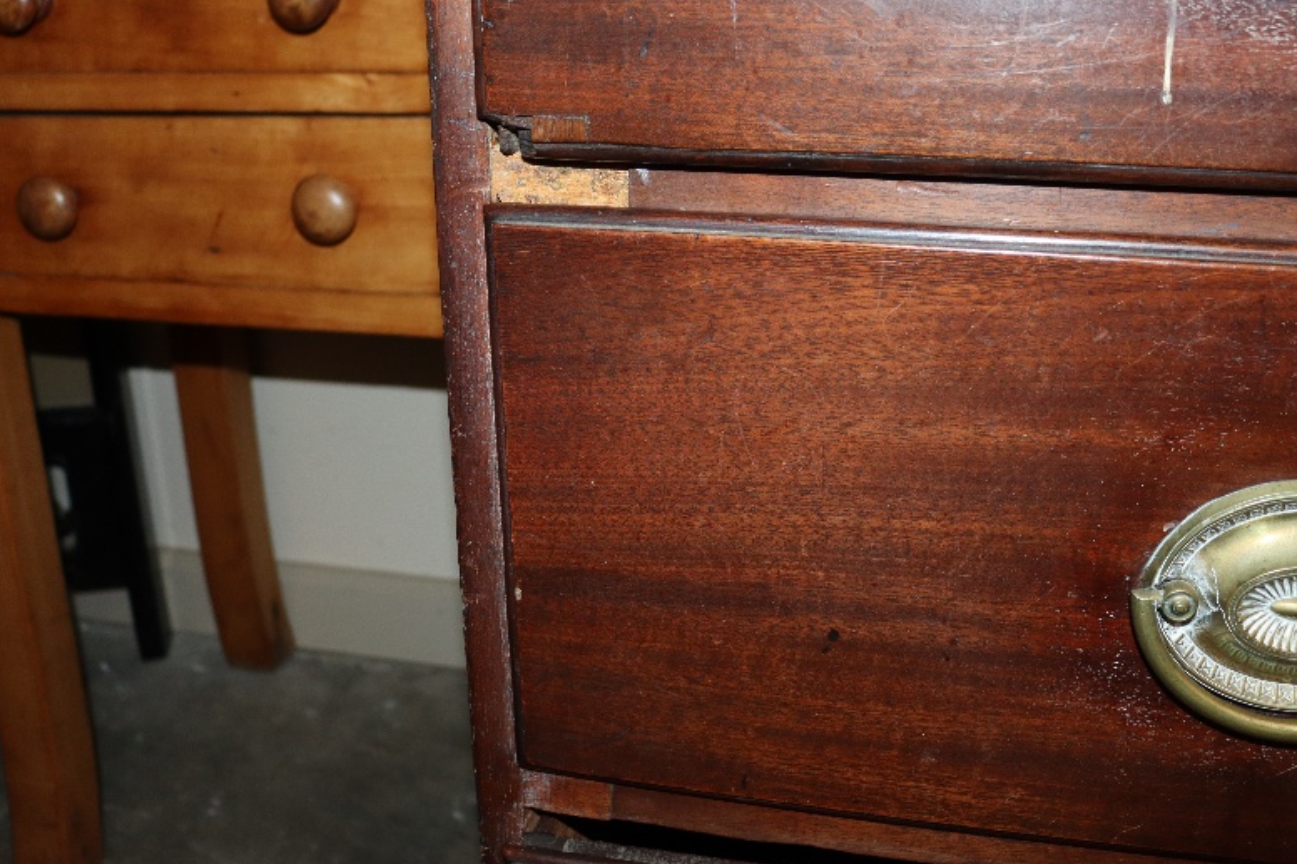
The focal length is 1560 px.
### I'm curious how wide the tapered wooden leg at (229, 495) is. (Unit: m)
0.05 meters

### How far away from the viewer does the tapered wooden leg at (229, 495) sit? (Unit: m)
Depth: 1.23 meters.

